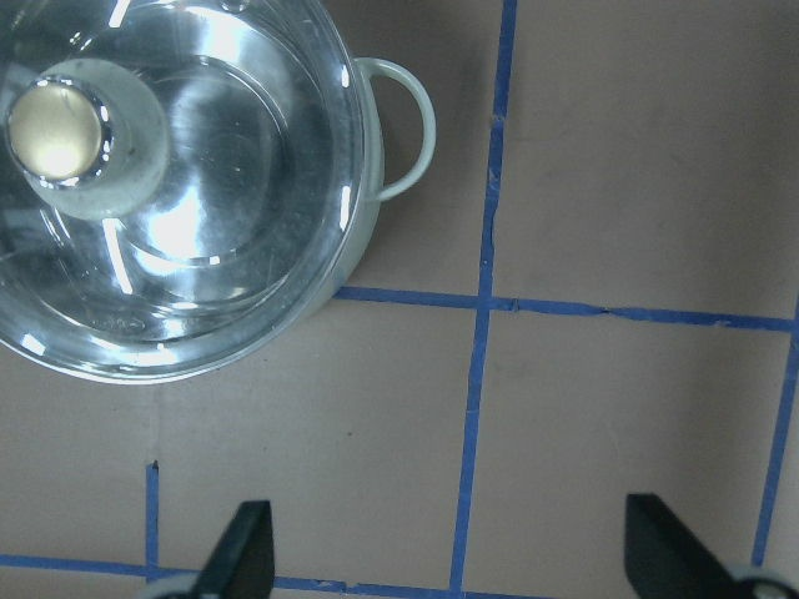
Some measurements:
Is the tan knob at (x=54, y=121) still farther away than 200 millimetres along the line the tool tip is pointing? No
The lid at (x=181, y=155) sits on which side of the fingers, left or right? Left
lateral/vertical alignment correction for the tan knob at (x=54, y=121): Left: 149 millimetres, then up: 120 millimetres
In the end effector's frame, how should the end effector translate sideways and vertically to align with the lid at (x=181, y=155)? Left: 157 millimetres, then up: 127 millimetres
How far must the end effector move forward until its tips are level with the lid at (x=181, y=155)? 235 millimetres
